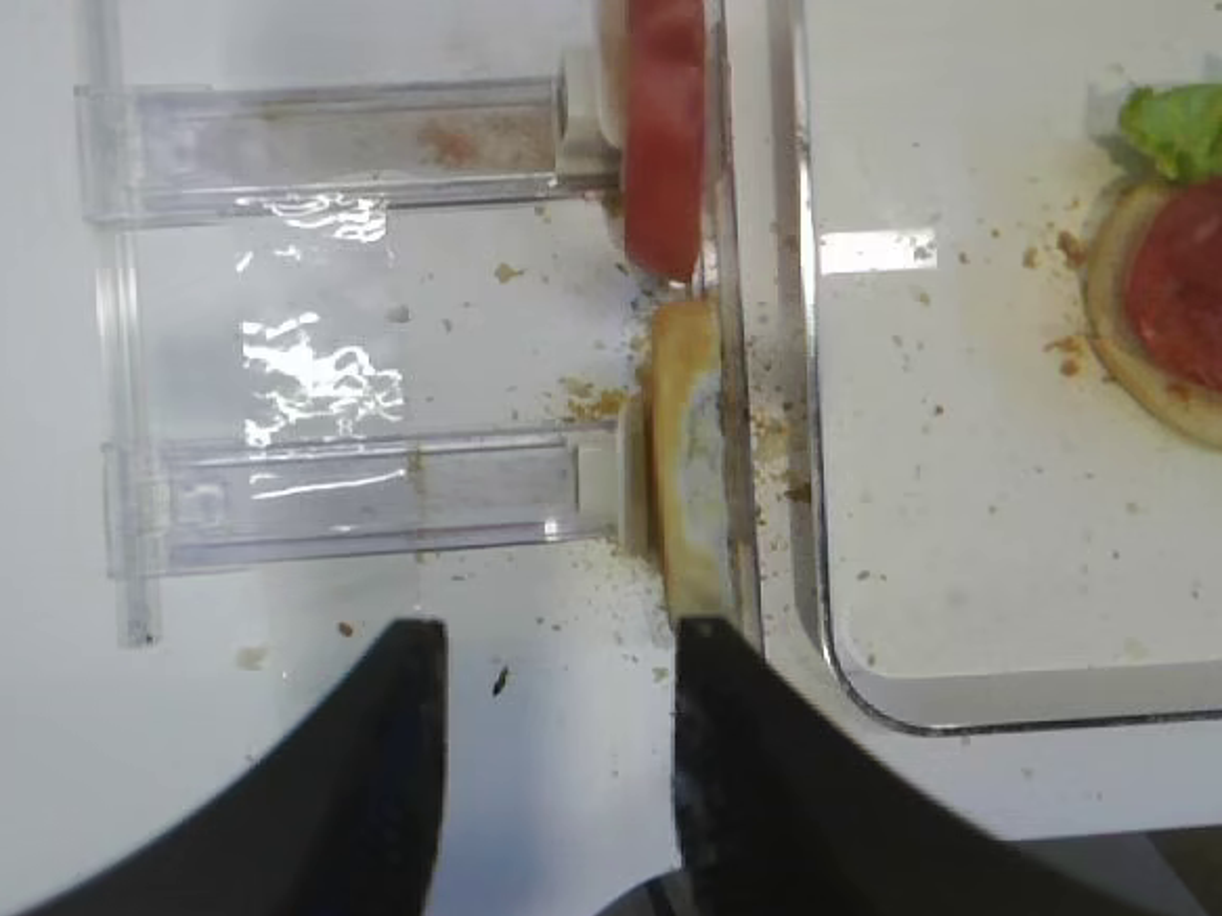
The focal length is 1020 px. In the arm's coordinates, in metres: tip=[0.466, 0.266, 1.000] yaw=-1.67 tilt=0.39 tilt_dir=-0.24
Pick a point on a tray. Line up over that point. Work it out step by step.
Tray: pixel (1023, 554)
Spot straight below the gripper: (517, 555)
Offset right in the picture: about 0.150 m
Offset up in the picture: about 0.001 m
Picture right, in the arm's axes = (cos(yaw), sin(yaw)) = (cos(-1.67), sin(-1.67)) = (-0.099, -0.995)
Picture up, in the arm's axes = (-sin(yaw), cos(yaw)) = (0.995, -0.099)
Move = offset right * picture right + offset up * picture up = 0.150 * (-0.099, -0.995) + 0.001 * (0.995, -0.099) = (-0.014, -0.149) m
Target = tip + move = (0.466, 0.266) + (-0.014, -0.149) = (0.452, 0.117) m
Length of the move = sqrt((-0.014)^2 + (-0.149)^2) = 0.150 m
Lined up already (within 0.02 m)? 0.150 >= 0.02, so no
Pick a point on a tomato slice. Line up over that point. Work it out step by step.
Tomato slice: pixel (665, 89)
Spot straight below the gripper: (517, 555)
Offset right in the picture: about 0.032 m
Offset up in the picture: about 0.113 m
Picture right, in the arm's axes = (cos(yaw), sin(yaw)) = (cos(-1.67), sin(-1.67)) = (-0.099, -0.995)
Picture up, in the arm's axes = (-sin(yaw), cos(yaw)) = (0.995, -0.099)
Move = offset right * picture right + offset up * picture up = 0.032 * (-0.099, -0.995) + 0.113 * (0.995, -0.099) = (0.109, -0.043) m
Target = tip + move = (0.466, 0.266) + (0.109, -0.043) = (0.575, 0.223) m
Length of the move = sqrt(0.109^2 + (-0.043)^2) = 0.117 m
Lined up already (within 0.02 m)? 0.117 >= 0.02, so no
